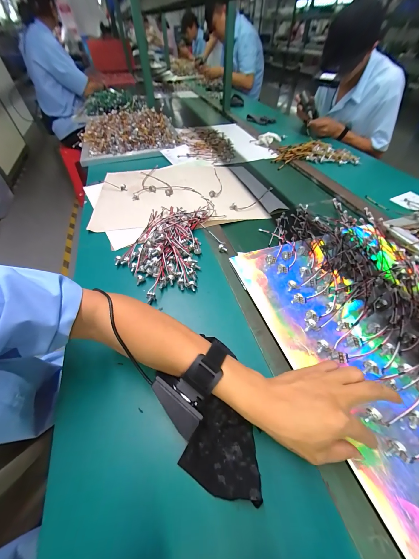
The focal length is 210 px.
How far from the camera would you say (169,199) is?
663 millimetres

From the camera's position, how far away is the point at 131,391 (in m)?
0.319

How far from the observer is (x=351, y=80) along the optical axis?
32.92 inches

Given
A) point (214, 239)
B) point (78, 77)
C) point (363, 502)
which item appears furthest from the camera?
point (78, 77)

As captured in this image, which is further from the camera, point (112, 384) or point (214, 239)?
point (214, 239)

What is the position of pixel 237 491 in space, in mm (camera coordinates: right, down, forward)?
(30, 231, 227)

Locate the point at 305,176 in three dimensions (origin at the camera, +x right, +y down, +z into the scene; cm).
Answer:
(34.7, -37.1, 74.9)

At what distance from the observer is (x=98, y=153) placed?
823 millimetres

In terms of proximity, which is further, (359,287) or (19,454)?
(359,287)

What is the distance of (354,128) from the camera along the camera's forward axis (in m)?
0.947

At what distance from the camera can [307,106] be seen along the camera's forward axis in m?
0.954

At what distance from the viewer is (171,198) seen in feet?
2.168

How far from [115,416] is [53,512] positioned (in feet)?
0.350

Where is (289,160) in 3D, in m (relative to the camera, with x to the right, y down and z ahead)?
(0.309, -0.459, 0.804)

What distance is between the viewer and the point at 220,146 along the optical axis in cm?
91.9

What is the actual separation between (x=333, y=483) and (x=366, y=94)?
131.1cm

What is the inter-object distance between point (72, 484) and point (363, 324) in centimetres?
47.7

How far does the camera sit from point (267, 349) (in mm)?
340

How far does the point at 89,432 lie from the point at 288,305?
36.5 centimetres

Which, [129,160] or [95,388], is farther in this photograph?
[129,160]

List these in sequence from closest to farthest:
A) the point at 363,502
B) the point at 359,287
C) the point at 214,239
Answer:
1. the point at 363,502
2. the point at 359,287
3. the point at 214,239

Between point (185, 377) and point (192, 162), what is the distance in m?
0.816

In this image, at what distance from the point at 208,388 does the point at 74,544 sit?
22.8 cm
